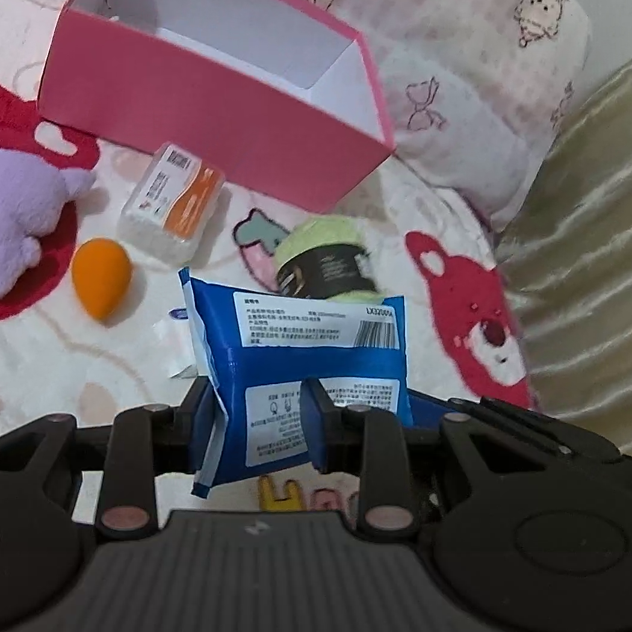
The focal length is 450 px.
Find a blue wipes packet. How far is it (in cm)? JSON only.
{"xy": [298, 333], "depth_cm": 14.6}
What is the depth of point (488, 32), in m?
0.452
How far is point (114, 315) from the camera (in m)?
0.285
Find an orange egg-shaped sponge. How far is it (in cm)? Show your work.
Pixel: (100, 279)
Edge pixels: (76, 297), (128, 255)
Size in pixels = sqrt((128 - 76)^2 + (297 - 255)^2) = 67 px
Physical size ≈ 4.1 cm
Depth = focal length * physical size / size in pixels = 450 * 4.1 / 67 = 27.5 cm
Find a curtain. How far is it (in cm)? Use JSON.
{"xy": [623, 213], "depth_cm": 65.1}
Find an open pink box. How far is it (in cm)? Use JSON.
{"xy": [201, 111], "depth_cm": 32.2}
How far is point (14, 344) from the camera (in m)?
0.240
